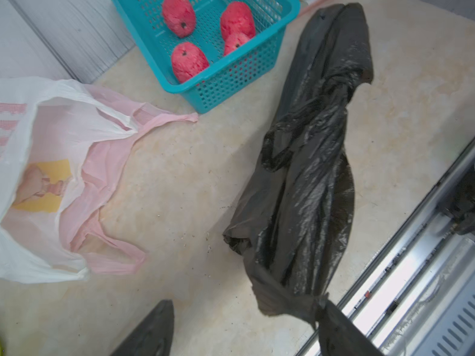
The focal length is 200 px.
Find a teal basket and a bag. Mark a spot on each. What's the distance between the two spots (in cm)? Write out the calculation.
Teal basket: at (235, 70), depth ≈ 36.3 cm
Bag: at (23, 128), depth ≈ 27.9 cm
Gap across the image ≈ 31.5 cm
Depth gap = 36.3 − 27.9 = 8.4 cm
Total distance = √(gap across the image² + depth gap²) = √(31.5² + 8.4²) = 32.6 cm
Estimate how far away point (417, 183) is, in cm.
31.8
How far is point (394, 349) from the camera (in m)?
0.26
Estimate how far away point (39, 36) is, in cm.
42.5
